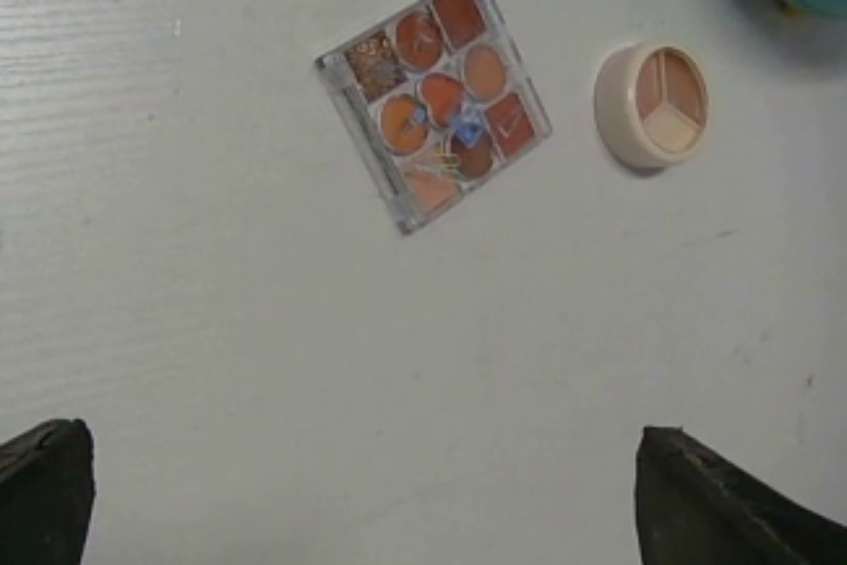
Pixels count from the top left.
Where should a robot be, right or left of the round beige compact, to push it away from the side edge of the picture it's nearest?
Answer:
Right
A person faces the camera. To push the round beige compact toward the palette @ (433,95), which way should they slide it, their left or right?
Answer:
Right
